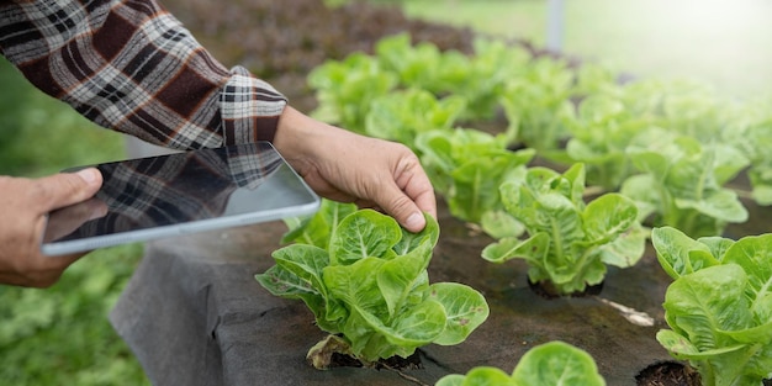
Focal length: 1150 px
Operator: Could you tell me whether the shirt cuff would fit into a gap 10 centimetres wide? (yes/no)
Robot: yes
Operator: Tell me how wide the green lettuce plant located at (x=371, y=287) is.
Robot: ~20.0 centimetres
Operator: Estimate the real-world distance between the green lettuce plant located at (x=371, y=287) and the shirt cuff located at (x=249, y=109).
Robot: ~25.8 centimetres
